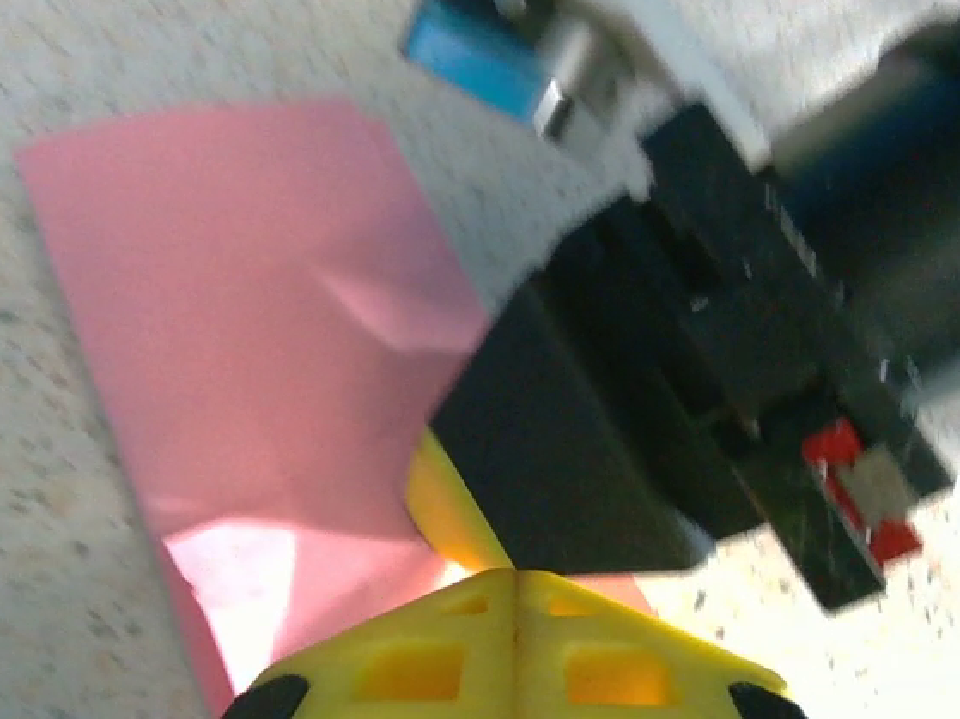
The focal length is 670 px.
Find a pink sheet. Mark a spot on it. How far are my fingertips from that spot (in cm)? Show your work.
Where the fingertips would meet: at (515, 610), depth ≈ 9.3 cm
Pink sheet: at (275, 306), depth ≈ 17.6 cm
Ahead = object depth − fingertip depth = 17.6 − 9.3 = 8.3 cm
Right of the fingertips ≈ -6.2 cm
Down from the fingertips ≈ -5.0 cm
Straight-line distance = √(ahead² + right² + down²) = √(8.3² + (-6.2)² + (-5.0)²) = 11.5 cm
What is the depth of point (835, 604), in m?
0.085
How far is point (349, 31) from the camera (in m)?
0.222
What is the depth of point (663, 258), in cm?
11.2
